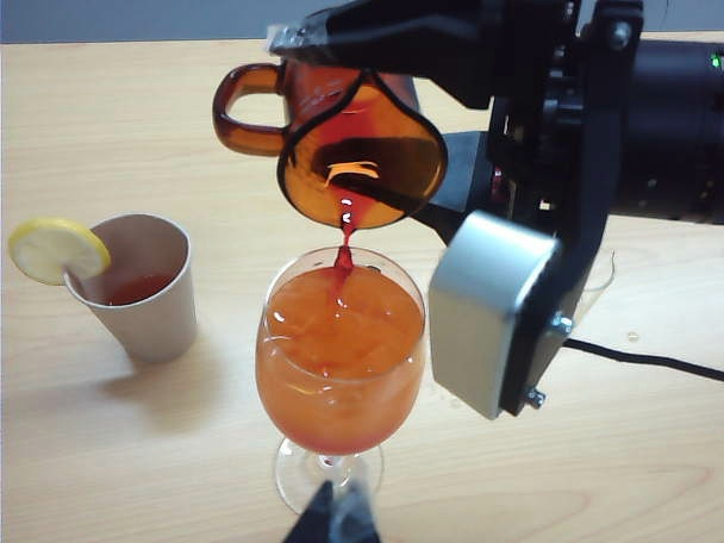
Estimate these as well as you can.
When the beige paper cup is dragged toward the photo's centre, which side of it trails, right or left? left
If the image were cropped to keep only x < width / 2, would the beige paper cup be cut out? no
